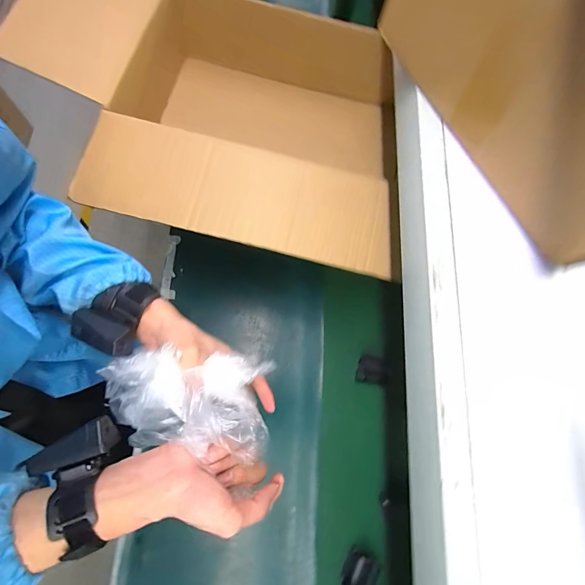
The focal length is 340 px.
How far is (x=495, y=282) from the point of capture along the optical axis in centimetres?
32.2

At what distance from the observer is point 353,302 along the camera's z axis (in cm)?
72.6

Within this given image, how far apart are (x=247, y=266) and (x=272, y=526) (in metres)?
0.514

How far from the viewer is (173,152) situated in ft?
1.830

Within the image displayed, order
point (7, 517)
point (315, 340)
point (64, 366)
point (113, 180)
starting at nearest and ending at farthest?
point (7, 517)
point (64, 366)
point (113, 180)
point (315, 340)

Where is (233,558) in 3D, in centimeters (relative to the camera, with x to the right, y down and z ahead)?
(-10.6, 47.7, 60.5)

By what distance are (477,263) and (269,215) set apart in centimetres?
36.3

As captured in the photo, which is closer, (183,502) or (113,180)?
(183,502)

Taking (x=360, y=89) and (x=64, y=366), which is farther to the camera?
(x=360, y=89)

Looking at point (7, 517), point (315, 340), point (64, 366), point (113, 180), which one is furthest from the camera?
point (315, 340)

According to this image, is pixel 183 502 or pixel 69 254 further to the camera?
pixel 69 254

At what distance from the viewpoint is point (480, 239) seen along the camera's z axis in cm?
32.3

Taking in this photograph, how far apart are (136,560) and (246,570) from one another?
0.195 meters

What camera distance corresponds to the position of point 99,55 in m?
0.771

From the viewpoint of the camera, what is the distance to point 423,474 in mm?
294

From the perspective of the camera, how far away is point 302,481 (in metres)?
0.653

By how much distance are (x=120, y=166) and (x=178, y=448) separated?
1.549ft

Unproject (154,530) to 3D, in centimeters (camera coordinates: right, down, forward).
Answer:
(-25.0, 43.2, 61.1)

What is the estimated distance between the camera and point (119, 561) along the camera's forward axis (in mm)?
588

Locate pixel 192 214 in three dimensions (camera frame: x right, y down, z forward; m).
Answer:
(-0.178, -0.138, 0.599)

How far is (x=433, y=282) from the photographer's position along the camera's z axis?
28.6 cm

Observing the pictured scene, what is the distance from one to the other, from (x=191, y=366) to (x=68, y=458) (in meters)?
0.128

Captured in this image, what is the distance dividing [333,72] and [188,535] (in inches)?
38.21
